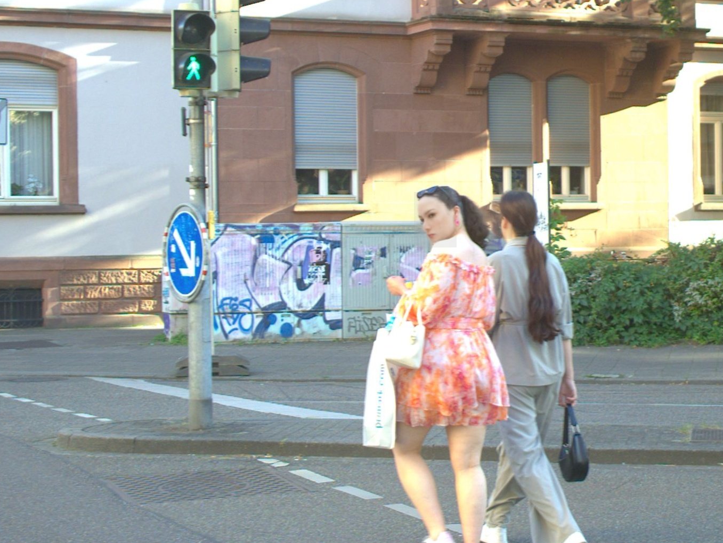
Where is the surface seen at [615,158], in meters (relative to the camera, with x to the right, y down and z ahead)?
(4.46, -1.98, 31.93)

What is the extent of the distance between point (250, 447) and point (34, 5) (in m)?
17.2

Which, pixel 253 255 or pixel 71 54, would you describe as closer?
pixel 253 255

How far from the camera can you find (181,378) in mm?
20841

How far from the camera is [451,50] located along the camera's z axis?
2966 centimetres

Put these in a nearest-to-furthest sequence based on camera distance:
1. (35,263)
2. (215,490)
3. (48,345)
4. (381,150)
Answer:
(215,490)
(48,345)
(35,263)
(381,150)

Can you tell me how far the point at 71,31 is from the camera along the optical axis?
92.5 feet

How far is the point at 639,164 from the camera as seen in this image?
3206 cm

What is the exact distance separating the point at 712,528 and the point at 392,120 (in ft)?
69.9

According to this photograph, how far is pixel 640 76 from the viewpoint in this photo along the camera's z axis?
31600 mm

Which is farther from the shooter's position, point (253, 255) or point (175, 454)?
point (253, 255)

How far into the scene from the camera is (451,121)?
30.6 m

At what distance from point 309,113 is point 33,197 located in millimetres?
4684

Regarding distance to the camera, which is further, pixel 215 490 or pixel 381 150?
pixel 381 150

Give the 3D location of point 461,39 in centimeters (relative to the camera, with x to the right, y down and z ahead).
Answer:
(162, -374, 2964)

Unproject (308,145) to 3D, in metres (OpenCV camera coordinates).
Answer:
(-0.85, -2.02, 29.67)

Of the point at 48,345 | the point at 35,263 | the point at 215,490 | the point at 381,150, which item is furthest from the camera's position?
the point at 381,150

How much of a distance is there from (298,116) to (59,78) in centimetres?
387

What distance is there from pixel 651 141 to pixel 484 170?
133 inches

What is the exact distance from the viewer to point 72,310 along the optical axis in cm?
2825

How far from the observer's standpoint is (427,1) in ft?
99.5

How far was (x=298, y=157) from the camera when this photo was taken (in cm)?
2951

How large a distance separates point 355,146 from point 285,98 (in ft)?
4.98
